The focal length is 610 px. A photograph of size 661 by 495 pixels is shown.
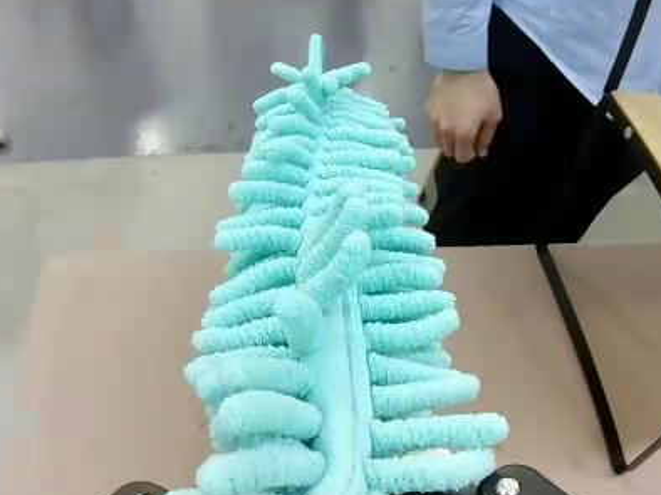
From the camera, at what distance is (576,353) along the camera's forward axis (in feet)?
1.402

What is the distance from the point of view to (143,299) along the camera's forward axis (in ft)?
1.396

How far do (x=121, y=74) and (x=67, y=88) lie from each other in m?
0.205

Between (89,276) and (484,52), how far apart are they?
0.478 m

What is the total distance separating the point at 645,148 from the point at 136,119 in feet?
5.940

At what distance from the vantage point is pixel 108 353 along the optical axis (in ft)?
1.294

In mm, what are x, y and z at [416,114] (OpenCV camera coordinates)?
(299, -451, 2039)

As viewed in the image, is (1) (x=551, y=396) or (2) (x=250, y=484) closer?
(2) (x=250, y=484)

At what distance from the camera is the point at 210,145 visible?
1.846m

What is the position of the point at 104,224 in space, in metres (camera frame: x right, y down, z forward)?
(-0.622, -0.064, 1.606)

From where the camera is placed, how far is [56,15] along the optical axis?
2.347 meters

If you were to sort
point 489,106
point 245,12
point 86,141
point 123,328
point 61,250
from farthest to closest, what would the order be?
point 245,12, point 86,141, point 61,250, point 489,106, point 123,328

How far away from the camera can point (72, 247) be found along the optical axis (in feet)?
5.041

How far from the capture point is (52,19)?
233.3 cm

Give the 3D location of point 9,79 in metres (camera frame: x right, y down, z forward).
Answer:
(-1.210, -0.636, 2.024)

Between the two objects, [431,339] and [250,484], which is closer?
[250,484]

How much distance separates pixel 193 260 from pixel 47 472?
0.624ft

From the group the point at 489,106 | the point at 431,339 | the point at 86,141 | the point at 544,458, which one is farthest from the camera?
the point at 86,141

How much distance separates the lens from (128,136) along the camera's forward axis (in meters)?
1.846

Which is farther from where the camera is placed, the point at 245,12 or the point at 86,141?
the point at 245,12

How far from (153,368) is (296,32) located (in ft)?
7.057

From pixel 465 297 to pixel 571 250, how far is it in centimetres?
11.7

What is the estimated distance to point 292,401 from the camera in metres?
0.107
